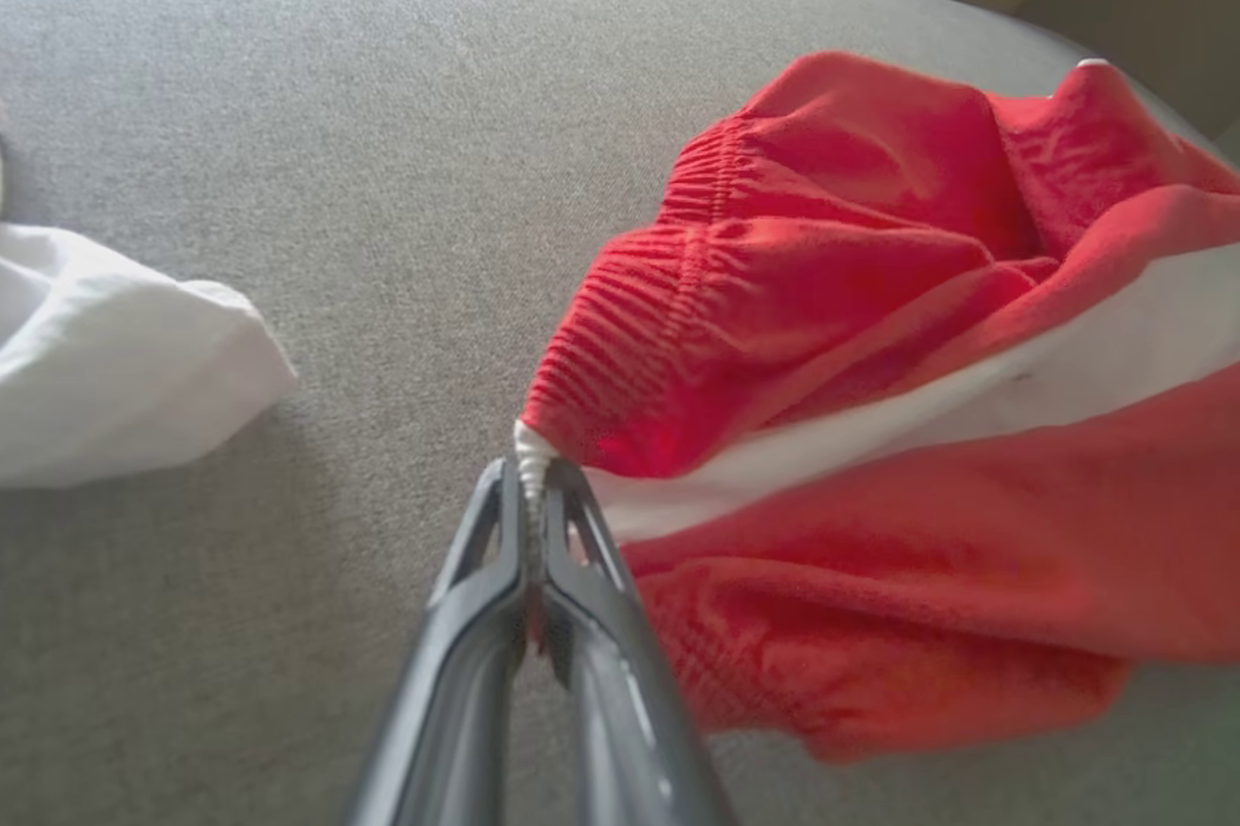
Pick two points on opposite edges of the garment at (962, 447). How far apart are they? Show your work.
Actual span ≈ 17.0 cm
Edges: (788, 69), (1087, 716)
Apparent span = √((1087 − 788)² + (716 − 69)²) = 713 px
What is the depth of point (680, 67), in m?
0.250
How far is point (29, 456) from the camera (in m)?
0.100
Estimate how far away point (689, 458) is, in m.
0.117
